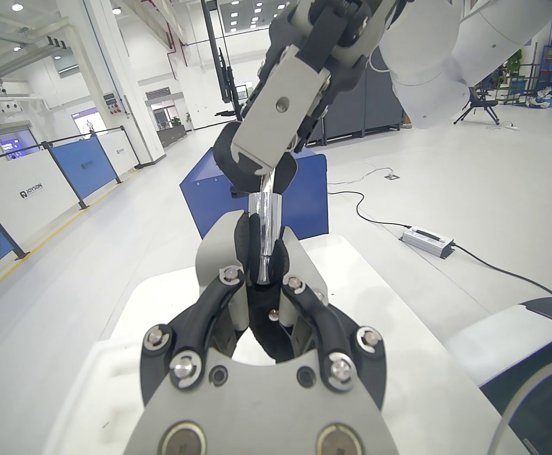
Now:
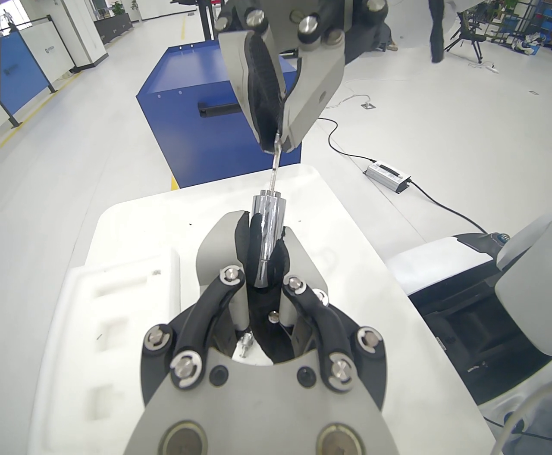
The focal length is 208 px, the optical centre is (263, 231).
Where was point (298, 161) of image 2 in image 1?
[326, 231]
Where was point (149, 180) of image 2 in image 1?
[187, 254]
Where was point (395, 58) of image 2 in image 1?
[411, 134]
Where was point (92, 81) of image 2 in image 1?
[151, 175]
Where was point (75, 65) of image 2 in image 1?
[139, 163]
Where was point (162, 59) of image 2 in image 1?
[205, 156]
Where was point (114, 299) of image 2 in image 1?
[129, 381]
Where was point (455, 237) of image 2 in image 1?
[523, 305]
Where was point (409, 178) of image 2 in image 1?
[452, 242]
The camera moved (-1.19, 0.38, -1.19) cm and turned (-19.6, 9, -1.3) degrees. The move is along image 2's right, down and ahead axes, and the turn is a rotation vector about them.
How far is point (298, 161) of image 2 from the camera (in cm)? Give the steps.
Same point in image 1: (326, 231)
Lens distortion: small
Without the rotation = (326, 231) rotated by (19.6, -9, 1.3) degrees = (295, 159)
Parallax in x = 295 − 298 = -3 px, too small to triangulate
Estimated depth ≈ 67.4 cm
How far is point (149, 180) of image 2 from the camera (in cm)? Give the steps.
Same point in image 1: (187, 254)
Lens distortion: small
Without the rotation = (187, 254) rotated by (19.6, -9, 1.3) degrees = (145, 178)
Parallax in x = 145 − 149 = -4 px, too small to triangulate
Estimated depth ≈ 159.7 cm
